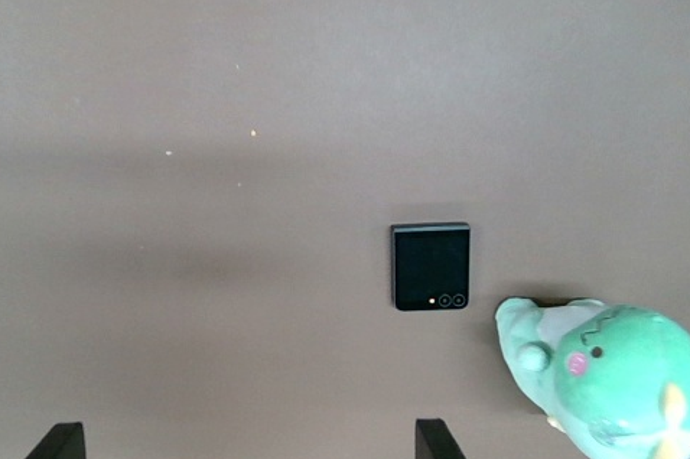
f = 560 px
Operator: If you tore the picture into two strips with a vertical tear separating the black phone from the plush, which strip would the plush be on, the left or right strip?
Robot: Right.
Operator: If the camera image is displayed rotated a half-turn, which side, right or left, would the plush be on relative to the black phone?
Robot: Left.
